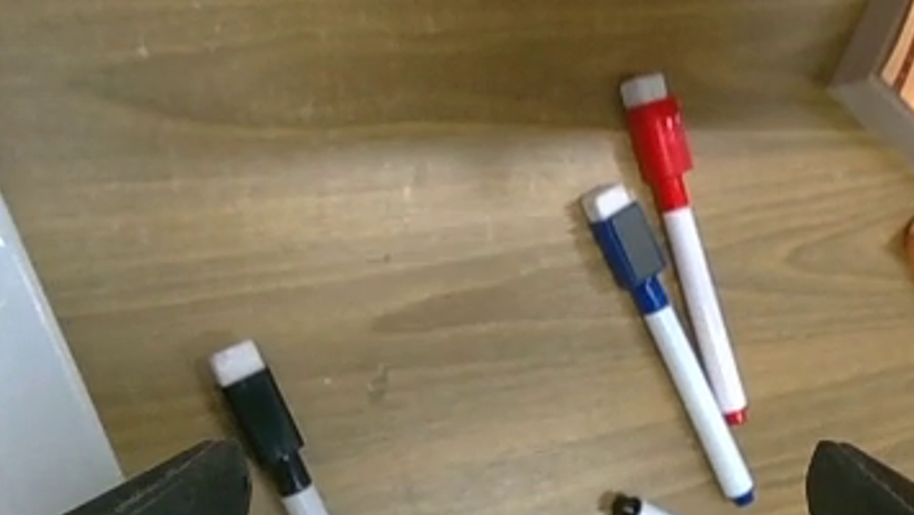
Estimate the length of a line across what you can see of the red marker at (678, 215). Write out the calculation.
Physical size: about 11.2 cm
Edges: (643, 75), (730, 422)
Size in pixels = sqrt((730 - 643)^2 + (422 - 75)^2) = 358 px
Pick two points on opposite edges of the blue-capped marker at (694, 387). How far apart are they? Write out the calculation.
Physical size: about 11.2 cm
Edges: (603, 188), (748, 504)
Size in pixels = sqrt((748 - 603)^2 + (504 - 188)^2) = 348 px
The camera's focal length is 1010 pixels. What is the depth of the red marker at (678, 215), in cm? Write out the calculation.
Distance = focal length * physical size / size in pixels = 1010 * 11.2 / 358 = 31.6 cm
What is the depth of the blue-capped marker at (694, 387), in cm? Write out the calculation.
Distance = focal length * physical size / size in pixels = 1010 * 11.2 / 348 = 32.5 cm
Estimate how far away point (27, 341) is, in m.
0.148
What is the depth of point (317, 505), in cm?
26.3
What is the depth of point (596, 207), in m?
0.300
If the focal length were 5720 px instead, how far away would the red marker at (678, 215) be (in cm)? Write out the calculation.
Distance = focal length * physical size / size in pixels = 5720 * 11.2 / 358 = 178.9 cm
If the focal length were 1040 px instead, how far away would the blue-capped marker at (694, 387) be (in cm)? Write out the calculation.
Distance = focal length * physical size / size in pixels = 1040 * 11.2 / 348 = 33.5 cm
